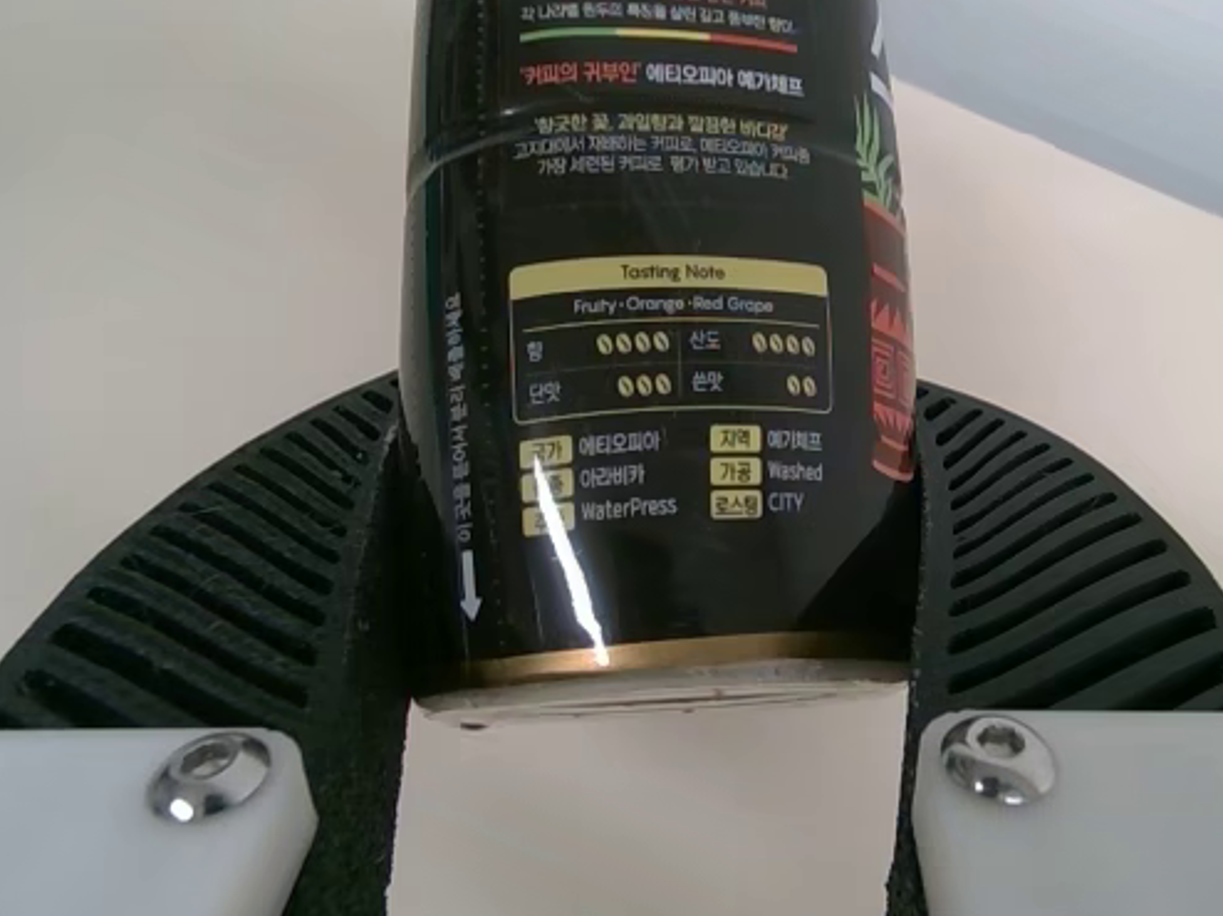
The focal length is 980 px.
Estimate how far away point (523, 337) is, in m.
0.094
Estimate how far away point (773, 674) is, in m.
0.092
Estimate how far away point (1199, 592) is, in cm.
8.3
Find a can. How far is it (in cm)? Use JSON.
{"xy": [657, 325], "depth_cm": 9.4}
